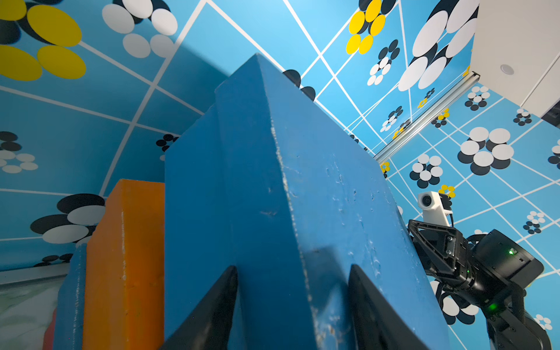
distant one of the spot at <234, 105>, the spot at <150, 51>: the spot at <150, 51>
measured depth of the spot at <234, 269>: 8.9 centimetres
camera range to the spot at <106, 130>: 27.1 centimetres
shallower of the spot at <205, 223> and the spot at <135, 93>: the spot at <205, 223>
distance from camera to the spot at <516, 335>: 28.4 centimetres
